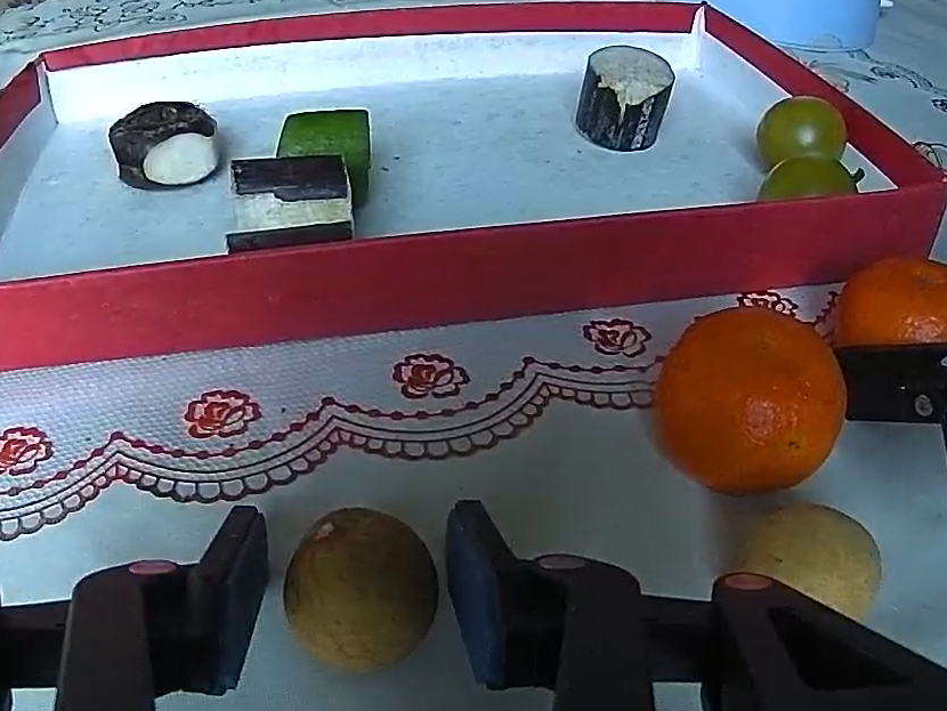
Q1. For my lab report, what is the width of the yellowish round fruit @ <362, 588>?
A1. 3 cm.

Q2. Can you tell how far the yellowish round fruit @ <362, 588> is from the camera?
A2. 14 cm.

